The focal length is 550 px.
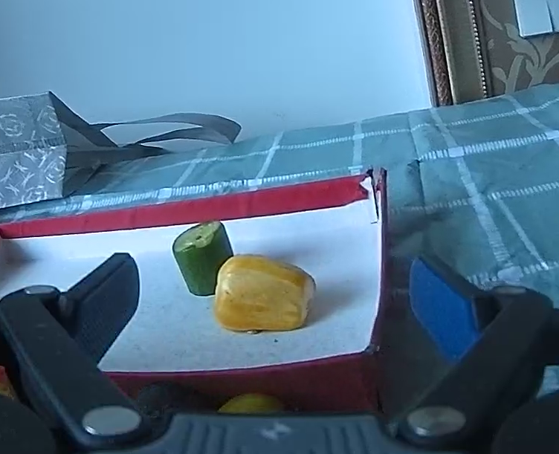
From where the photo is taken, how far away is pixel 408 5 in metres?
0.70

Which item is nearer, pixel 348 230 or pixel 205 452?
pixel 205 452

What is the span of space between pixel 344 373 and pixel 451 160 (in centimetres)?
29.8

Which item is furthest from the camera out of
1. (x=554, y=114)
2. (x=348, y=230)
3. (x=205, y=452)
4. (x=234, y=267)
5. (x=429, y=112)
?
(x=429, y=112)

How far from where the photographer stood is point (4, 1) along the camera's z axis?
2.564 feet

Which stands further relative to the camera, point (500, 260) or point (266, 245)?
point (266, 245)

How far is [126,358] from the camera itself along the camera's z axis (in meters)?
0.28

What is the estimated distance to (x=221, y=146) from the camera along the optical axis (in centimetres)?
64.3

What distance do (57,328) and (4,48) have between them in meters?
0.90

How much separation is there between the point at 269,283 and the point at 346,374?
8.7 centimetres

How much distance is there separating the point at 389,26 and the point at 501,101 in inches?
8.59

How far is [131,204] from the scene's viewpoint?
0.51 metres

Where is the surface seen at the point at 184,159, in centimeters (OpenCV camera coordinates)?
(-10.9, -7.7, 62.9)

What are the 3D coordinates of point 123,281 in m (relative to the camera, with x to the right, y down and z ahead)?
(-0.036, 0.013, 0.125)

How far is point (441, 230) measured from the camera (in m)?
0.34

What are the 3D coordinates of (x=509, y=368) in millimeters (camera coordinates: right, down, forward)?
(32, 21, 72)

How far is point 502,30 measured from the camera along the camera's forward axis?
63.4cm

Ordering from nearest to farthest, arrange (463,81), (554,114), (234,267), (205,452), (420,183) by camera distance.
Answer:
1. (205,452)
2. (234,267)
3. (420,183)
4. (554,114)
5. (463,81)

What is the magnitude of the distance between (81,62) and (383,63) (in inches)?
18.37

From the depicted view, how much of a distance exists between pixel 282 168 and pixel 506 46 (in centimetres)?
35.5

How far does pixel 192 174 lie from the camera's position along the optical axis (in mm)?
572

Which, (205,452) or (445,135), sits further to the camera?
(445,135)

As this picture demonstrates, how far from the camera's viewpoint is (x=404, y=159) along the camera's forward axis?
18.82 inches
